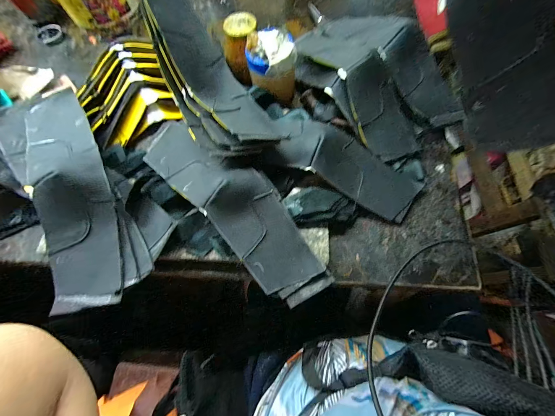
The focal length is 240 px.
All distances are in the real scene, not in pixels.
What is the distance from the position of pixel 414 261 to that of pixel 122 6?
732mm

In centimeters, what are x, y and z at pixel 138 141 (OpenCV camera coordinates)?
(-22.2, -10.6, 38.6)

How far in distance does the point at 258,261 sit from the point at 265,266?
0.011m

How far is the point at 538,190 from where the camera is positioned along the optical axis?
1.740 feet

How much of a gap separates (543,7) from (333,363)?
424 millimetres

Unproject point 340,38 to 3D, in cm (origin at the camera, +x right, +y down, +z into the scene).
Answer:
(11.2, -30.0, 42.6)

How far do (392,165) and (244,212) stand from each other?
24.0cm

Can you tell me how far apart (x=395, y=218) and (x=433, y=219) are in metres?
0.060

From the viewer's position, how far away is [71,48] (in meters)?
0.512

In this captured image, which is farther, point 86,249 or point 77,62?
point 77,62

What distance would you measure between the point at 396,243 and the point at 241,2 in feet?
2.082

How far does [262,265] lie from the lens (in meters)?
0.300

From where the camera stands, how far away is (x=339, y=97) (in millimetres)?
379

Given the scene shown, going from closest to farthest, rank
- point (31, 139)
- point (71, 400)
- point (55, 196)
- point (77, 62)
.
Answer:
1. point (71, 400)
2. point (55, 196)
3. point (31, 139)
4. point (77, 62)

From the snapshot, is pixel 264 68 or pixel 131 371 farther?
pixel 131 371

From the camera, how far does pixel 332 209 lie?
13.02 inches

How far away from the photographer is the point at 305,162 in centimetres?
33.4

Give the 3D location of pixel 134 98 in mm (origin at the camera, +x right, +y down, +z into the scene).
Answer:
(-223, -172, 378)

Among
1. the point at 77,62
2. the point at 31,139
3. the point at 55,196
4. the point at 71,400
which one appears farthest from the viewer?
the point at 77,62

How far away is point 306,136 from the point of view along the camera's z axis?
1.121ft

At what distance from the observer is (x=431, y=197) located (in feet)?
1.198

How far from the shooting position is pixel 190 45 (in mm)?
363

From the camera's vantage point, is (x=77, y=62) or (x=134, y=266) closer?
(x=134, y=266)
